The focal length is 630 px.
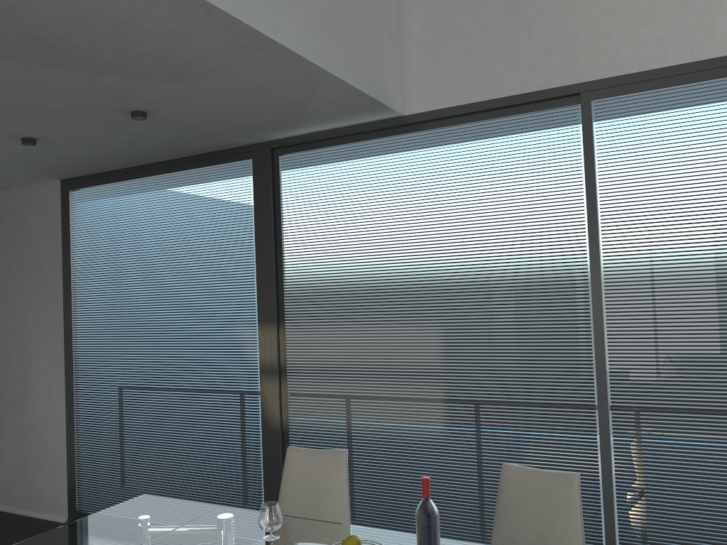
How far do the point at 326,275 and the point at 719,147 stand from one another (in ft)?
7.21

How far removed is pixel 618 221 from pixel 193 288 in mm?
2779

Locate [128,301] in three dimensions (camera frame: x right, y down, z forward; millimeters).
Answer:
(-1735, 217, 4642)

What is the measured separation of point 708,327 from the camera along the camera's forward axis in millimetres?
2914

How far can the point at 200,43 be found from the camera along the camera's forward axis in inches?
99.2

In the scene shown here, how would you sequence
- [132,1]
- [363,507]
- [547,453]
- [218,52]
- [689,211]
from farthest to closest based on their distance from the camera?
[363,507] > [547,453] > [689,211] > [218,52] > [132,1]

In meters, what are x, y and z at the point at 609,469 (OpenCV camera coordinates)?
(1.21, 0.97, 3.10)

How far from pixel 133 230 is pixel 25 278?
130 cm

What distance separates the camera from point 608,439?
122 inches

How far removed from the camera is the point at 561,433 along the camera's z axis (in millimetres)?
3205

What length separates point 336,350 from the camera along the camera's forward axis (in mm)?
3856

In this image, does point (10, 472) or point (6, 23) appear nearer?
point (6, 23)

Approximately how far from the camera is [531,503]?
95.7 inches

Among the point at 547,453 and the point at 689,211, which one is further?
the point at 547,453

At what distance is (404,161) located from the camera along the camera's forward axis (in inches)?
144

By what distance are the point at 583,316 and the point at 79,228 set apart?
3.79 metres

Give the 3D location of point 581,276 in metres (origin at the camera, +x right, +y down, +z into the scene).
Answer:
(1.10, 0.02, 3.17)

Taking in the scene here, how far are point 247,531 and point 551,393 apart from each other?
5.40 ft

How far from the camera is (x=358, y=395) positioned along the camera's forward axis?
3.75 metres

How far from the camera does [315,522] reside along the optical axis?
260 centimetres

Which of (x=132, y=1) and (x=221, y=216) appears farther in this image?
(x=221, y=216)

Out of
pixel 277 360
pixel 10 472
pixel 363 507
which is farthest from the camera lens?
pixel 10 472

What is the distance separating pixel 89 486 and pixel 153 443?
2.54 ft
